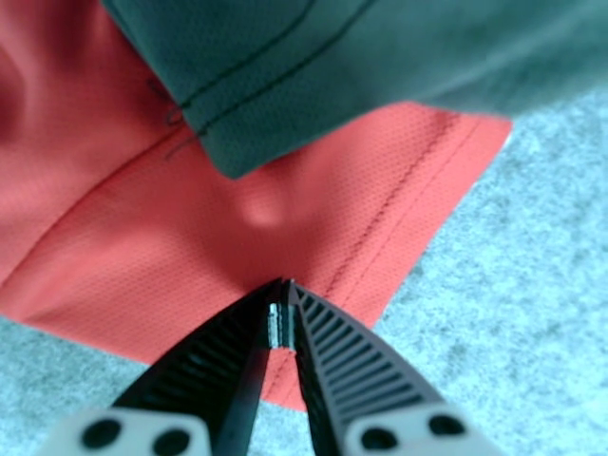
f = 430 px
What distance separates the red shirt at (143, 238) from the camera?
Depth: 0.118 metres.
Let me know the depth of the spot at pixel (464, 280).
0.129 metres, roughly.
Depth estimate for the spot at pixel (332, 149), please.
About 0.110 metres.
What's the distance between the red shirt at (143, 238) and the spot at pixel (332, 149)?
Around 0.057 metres.
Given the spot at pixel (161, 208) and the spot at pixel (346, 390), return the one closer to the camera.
Looks like the spot at pixel (346, 390).
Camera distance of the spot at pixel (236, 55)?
That's 0.094 metres.
